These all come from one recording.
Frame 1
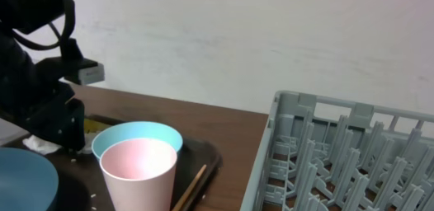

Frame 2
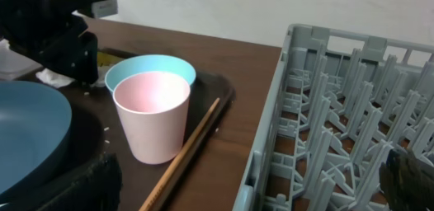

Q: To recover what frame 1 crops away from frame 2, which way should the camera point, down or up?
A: Down
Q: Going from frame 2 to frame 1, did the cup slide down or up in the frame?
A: Down
